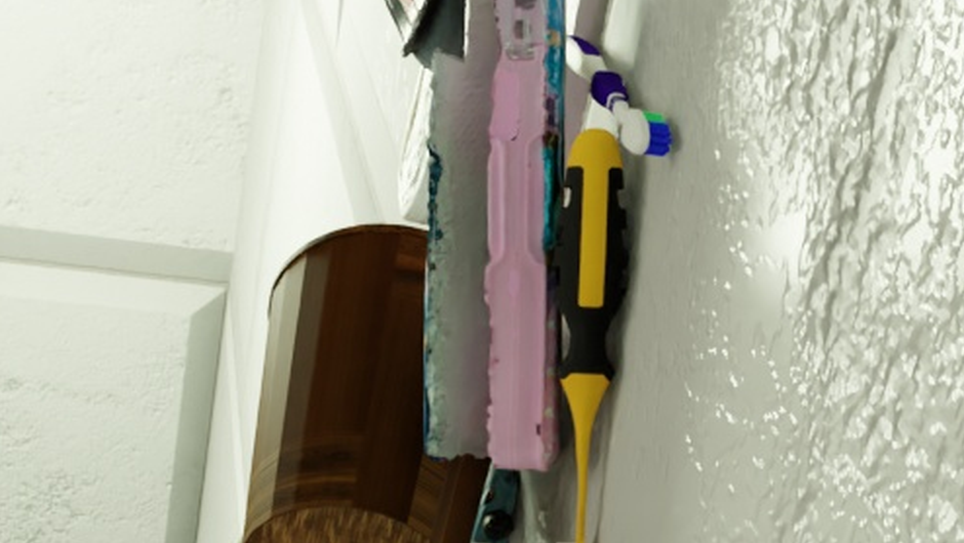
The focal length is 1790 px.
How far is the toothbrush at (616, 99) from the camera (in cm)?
77.5
